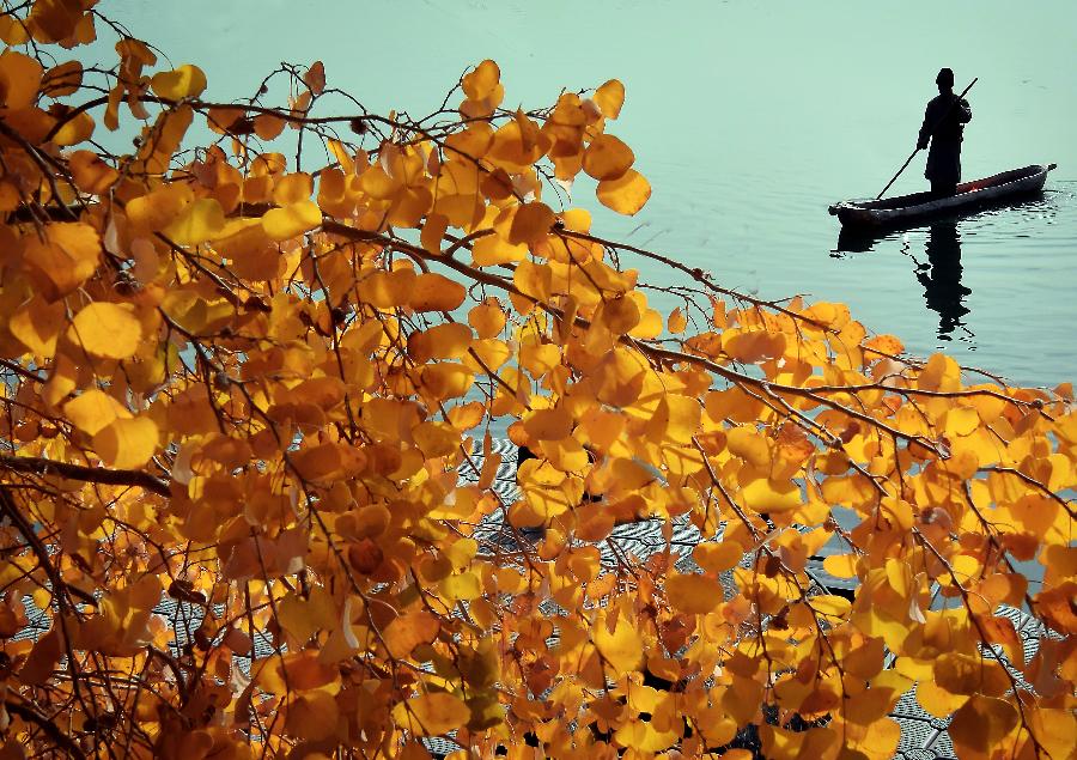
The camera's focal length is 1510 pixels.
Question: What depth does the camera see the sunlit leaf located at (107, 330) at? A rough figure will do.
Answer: 0.97 meters

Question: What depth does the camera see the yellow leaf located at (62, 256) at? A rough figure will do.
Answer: 0.97 meters

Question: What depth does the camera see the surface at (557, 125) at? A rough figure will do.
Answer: 1.04 meters

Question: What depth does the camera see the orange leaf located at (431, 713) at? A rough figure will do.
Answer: 1.02 meters

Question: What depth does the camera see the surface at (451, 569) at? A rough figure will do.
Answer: 1.07 meters

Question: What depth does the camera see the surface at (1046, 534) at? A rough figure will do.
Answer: 1.08 meters

